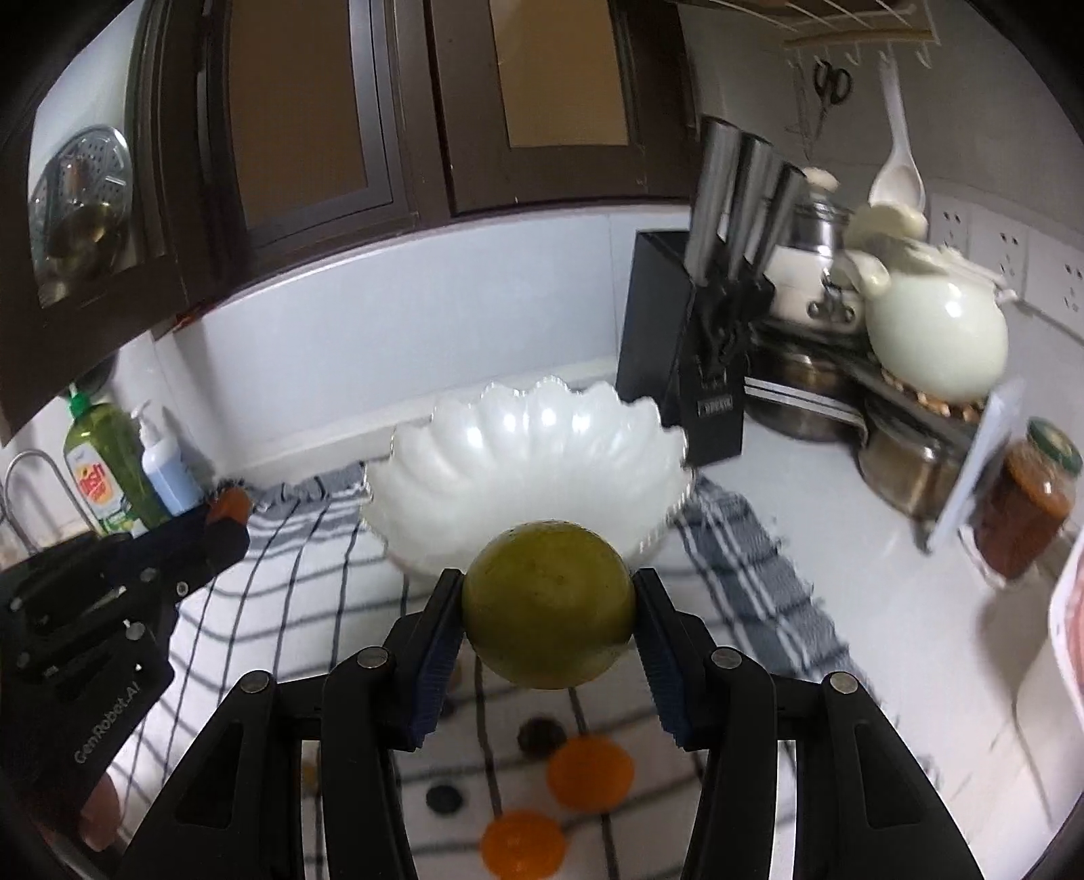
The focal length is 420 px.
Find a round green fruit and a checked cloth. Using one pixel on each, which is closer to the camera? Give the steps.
Round green fruit: at (551, 604), depth ≈ 9.1 cm
Checked cloth: at (746, 562), depth ≈ 31.0 cm
Depths: 9.1 < 31.0
Closer: round green fruit
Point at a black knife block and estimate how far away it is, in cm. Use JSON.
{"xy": [685, 380], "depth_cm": 36.7}
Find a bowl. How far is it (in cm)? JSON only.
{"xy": [529, 468], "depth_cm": 43.5}
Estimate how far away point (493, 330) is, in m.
0.473
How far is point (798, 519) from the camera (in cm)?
34.1
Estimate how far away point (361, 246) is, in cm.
41.8
